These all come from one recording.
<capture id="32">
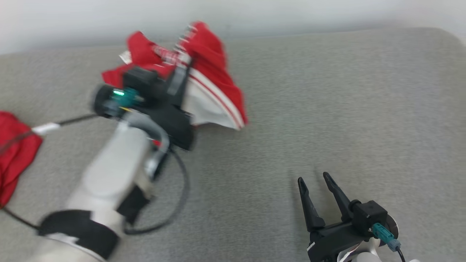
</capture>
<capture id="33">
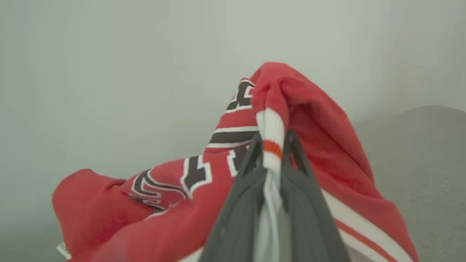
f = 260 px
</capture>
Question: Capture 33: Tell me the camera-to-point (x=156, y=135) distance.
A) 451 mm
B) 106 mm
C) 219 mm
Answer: A)

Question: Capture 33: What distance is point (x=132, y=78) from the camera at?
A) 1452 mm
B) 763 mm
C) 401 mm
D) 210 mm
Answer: C)

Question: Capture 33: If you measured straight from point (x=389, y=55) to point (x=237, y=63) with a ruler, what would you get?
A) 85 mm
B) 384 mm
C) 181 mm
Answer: B)

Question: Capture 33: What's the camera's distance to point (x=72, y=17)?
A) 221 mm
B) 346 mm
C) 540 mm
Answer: B)

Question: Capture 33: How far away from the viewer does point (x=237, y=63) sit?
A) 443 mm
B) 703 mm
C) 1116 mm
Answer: A)

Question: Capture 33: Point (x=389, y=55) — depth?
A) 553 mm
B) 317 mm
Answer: A)

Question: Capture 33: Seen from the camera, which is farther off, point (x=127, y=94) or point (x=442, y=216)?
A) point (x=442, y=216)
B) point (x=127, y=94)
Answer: B)

